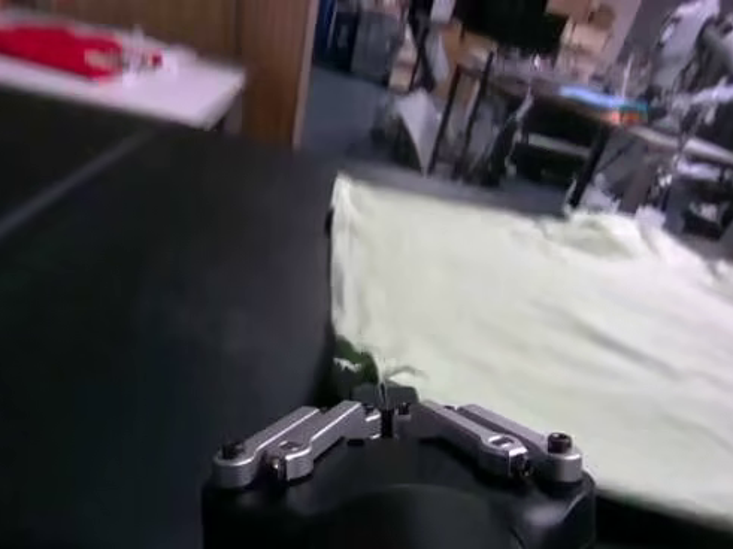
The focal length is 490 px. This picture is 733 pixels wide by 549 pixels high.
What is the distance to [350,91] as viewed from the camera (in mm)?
5289

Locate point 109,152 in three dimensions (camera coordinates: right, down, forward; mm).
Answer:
(-278, -131, 526)

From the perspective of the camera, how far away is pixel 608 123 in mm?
1762

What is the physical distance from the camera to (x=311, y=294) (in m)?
0.386

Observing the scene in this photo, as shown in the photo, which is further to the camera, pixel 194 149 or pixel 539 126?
pixel 539 126

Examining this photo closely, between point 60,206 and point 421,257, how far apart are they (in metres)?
0.324

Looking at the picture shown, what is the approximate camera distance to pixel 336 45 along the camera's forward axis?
256.63 inches

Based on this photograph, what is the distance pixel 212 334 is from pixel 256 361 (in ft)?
0.121

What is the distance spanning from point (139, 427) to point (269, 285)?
0.158 m

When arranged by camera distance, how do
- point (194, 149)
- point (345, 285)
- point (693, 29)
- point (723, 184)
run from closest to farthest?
point (345, 285) → point (194, 149) → point (723, 184) → point (693, 29)

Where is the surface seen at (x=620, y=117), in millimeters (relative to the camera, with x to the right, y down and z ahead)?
(904, -560, 1748)

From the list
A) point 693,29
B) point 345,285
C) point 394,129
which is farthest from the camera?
point 394,129

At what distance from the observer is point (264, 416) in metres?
0.271

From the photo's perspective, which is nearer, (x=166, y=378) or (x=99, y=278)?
(x=166, y=378)

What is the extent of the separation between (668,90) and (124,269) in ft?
9.648

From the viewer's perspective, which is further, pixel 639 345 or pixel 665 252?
pixel 665 252

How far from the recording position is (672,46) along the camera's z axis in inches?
99.38

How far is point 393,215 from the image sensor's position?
0.553 meters

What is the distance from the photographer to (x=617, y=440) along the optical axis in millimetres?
314

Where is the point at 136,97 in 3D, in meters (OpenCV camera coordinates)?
(-0.348, -0.267, 0.735)

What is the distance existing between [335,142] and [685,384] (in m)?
3.380

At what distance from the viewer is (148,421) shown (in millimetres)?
249

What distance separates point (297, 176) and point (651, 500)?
1.534 feet
